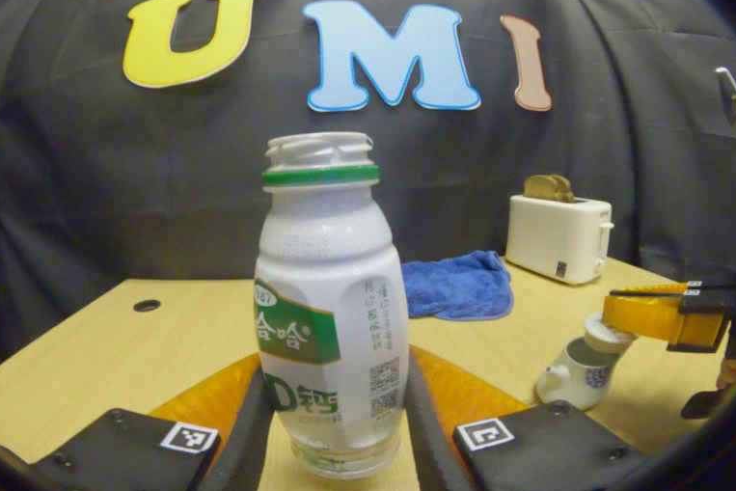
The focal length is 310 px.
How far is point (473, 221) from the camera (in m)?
0.644
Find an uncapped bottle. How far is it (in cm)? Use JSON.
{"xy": [330, 307], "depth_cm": 8.8}
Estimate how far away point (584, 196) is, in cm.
66.5
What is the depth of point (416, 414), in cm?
8.7
